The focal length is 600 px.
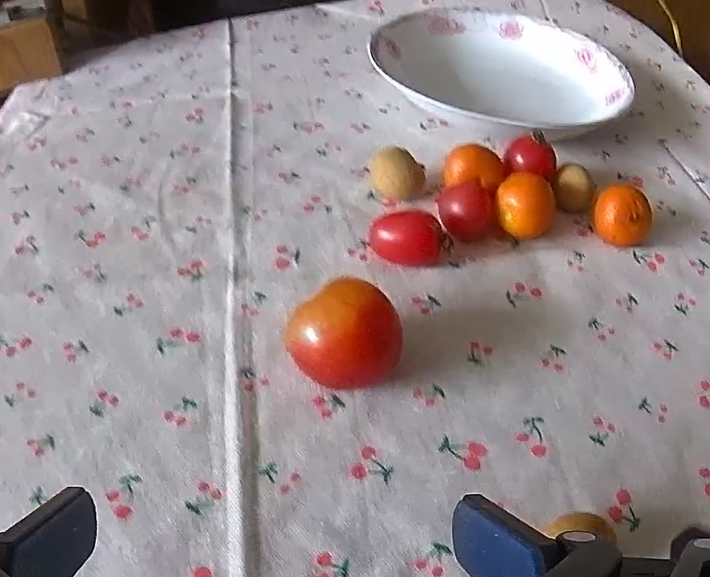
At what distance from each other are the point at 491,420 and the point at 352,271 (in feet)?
0.314

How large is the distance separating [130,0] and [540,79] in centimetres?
37.0

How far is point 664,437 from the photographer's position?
8.74 inches

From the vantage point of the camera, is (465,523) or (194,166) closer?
(465,523)

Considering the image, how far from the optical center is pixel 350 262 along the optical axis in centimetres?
28.6

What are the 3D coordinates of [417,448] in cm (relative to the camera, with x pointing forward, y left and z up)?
(21.9, -2.4, -5.9)

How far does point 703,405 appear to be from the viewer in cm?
23.2

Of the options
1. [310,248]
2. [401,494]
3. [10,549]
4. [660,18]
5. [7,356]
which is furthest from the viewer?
[660,18]

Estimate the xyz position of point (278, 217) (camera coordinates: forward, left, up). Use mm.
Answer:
(309, 39, 37)

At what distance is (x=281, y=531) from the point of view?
0.638 ft

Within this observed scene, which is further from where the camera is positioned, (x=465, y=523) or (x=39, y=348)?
(x=39, y=348)

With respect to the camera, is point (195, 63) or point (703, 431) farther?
point (195, 63)

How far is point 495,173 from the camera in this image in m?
0.302

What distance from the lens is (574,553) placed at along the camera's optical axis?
91 mm

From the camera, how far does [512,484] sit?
209 mm

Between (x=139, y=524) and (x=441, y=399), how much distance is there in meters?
0.124

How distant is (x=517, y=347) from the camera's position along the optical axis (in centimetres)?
25.3

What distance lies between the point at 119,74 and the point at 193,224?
0.223 metres

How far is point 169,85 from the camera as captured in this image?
0.420 m

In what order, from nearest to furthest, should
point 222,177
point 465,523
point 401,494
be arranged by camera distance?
point 465,523 < point 401,494 < point 222,177

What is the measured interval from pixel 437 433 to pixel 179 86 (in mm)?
323

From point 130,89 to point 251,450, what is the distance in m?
0.320

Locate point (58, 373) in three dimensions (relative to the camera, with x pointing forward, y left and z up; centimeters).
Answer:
(23.6, 12.7, -3.5)
